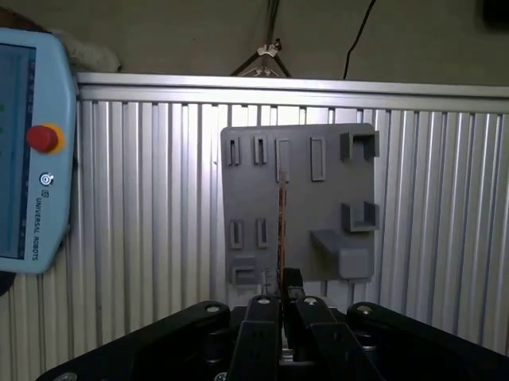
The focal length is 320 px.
Input: Is a gripper opening of 15cm too small to fit around the grey holder tray at column 318, row 206?
Output: Yes.
Input: Tell me the move, in the camera's own directions (left/right, up/down, forward/back), that brings the grey holder tray at column 318, row 206 to where the teach pendant at column 24, row 152 is. [cm] Count right and up and forward as positive.
Output: (-36.8, 6.9, -5.0)
